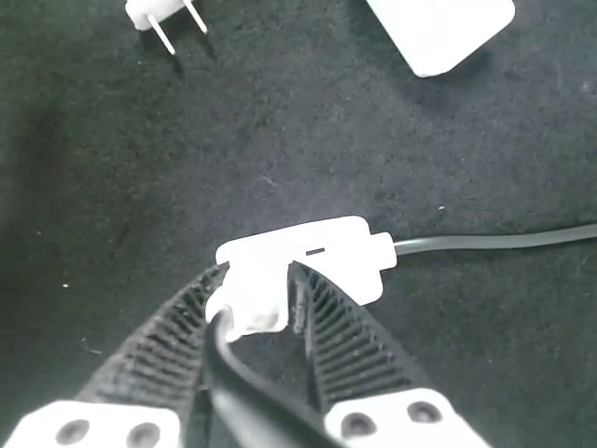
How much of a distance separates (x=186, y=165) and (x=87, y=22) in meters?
0.057

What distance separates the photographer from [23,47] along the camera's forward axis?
0.471ft

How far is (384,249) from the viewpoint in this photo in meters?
0.145

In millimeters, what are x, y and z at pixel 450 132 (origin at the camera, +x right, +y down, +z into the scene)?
(53, -29, 144)

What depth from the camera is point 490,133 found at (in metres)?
0.144

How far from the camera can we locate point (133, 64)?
0.144m

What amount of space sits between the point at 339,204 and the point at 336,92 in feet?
0.125

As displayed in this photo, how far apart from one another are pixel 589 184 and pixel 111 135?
164 mm

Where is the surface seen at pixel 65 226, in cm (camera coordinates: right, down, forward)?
(-7.9, 0.3, 14.8)

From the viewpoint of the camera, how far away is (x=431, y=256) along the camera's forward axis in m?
0.148

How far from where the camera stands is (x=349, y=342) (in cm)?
9.4

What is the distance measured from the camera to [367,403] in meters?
0.077

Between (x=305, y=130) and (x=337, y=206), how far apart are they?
0.028m

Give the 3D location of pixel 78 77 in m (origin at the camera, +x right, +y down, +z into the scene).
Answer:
(-0.073, -0.047, 0.144)

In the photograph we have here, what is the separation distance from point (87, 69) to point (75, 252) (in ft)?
0.206

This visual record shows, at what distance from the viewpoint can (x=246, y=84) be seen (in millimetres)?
144

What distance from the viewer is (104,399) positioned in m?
0.079
